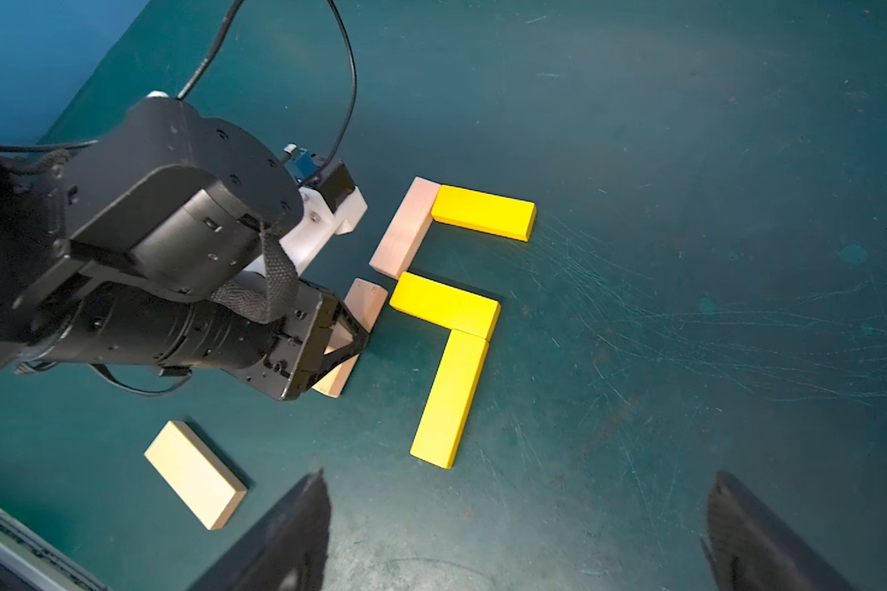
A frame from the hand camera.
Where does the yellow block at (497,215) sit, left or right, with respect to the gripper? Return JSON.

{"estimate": "left"}

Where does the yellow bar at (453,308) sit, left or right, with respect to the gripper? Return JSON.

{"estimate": "left"}

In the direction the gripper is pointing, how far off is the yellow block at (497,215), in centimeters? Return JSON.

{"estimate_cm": 30.8}

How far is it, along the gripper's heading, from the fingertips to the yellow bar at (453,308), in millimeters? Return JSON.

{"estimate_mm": 252}

